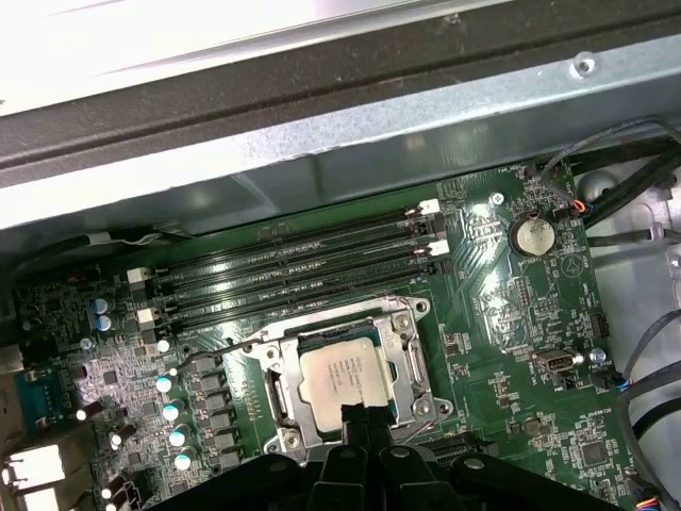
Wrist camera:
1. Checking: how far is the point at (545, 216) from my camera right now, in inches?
8.7 inches
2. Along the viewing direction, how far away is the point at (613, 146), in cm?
24.0 centimeters
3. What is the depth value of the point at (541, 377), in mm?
225 millimeters
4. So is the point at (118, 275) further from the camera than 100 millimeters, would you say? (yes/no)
yes
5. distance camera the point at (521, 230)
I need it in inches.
8.6 inches
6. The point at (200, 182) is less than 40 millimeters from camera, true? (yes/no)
no
